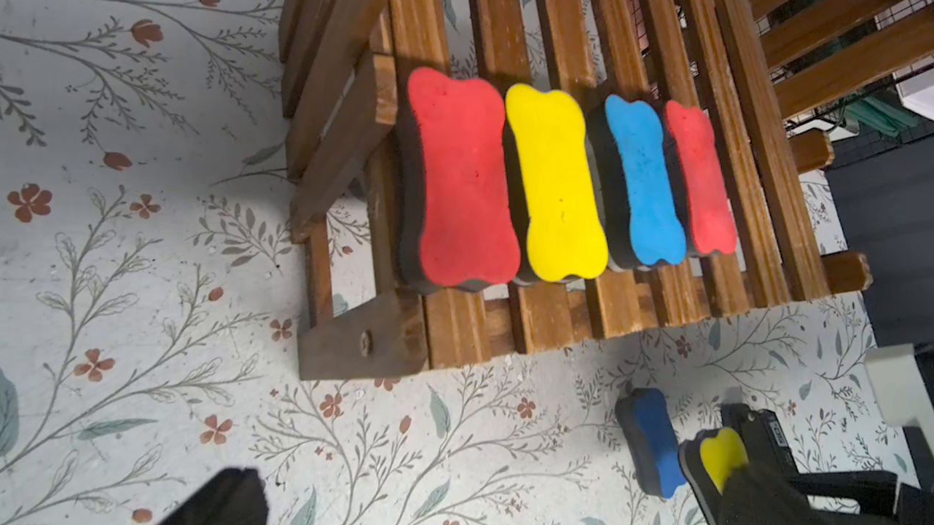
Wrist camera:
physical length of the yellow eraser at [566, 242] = 6.7 cm
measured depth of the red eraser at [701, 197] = 21.9 cm
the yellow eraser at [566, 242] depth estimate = 17.7 cm
